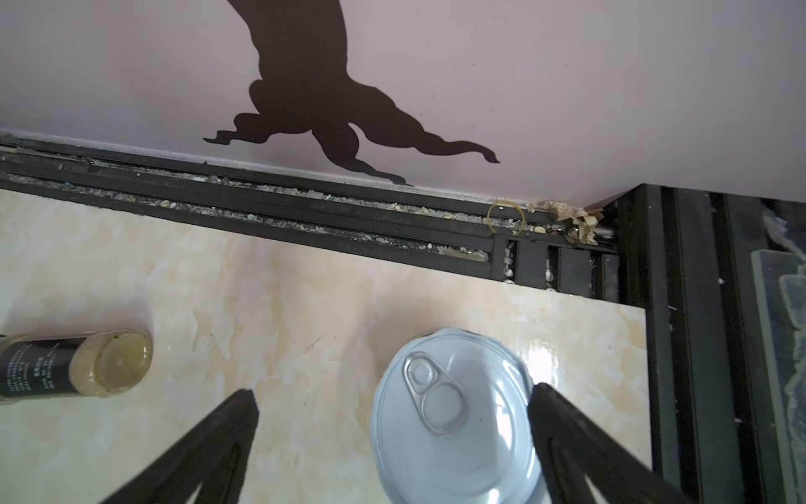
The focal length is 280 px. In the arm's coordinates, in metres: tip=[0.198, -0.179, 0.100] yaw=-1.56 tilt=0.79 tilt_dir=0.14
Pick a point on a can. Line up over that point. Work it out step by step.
Can: at (453, 418)
Where the gripper would land: (398, 384)
Error right in the image ~ 0.024 m
Error up in the image ~ -0.013 m
Image right, in the arm's axes = (cos(yaw), sin(yaw)) = (cos(-1.56), sin(-1.56)) = (0.011, -1.000)
Image up, in the arm's axes = (-sin(yaw), cos(yaw)) = (1.000, 0.011)
Move = error right * image right + error up * image up = 0.024 * (0.011, -1.000) + (-0.013) * (1.000, 0.011) = (-0.013, -0.024) m
Goal = tip + move = (0.198, -0.179) + (-0.013, -0.024) = (0.185, -0.203) m
Length of the move = sqrt((-0.013)**2 + (-0.024)**2) = 0.027 m
Lined up before moving (within 0.02 m)? 0.027 >= 0.02, so no
